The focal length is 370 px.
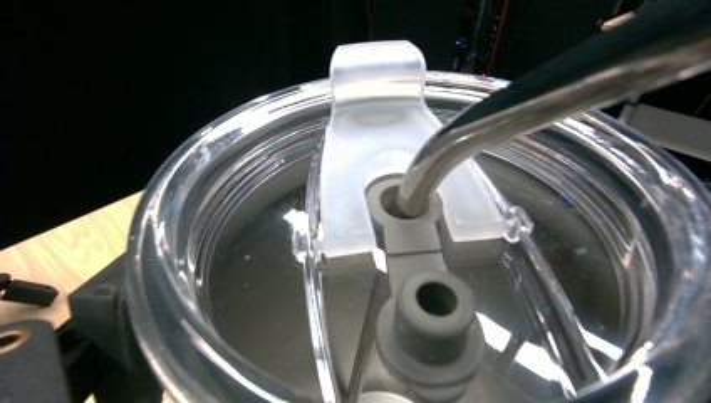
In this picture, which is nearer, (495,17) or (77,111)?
(77,111)

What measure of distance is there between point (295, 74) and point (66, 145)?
3.042ft

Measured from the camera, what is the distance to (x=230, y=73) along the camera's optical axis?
1.45m

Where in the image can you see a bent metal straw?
(537,93)

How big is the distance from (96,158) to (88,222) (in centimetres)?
90.7

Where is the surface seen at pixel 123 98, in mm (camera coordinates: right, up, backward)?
(-775, 344, -1211)

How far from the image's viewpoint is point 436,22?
1.61 meters

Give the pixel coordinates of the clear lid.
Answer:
[252, 277]

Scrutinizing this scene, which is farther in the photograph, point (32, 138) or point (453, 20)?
point (453, 20)

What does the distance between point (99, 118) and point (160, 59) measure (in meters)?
0.28

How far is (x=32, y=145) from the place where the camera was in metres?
1.09

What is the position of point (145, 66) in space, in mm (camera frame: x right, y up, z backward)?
(-706, 453, -1218)

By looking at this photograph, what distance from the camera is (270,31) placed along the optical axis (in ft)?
4.91

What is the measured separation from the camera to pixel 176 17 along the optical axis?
122.8 centimetres

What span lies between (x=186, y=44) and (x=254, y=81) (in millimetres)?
308

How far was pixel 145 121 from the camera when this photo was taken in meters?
1.29

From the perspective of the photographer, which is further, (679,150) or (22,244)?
(679,150)

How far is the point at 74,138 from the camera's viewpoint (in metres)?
1.16

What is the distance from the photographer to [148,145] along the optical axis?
1.33 m
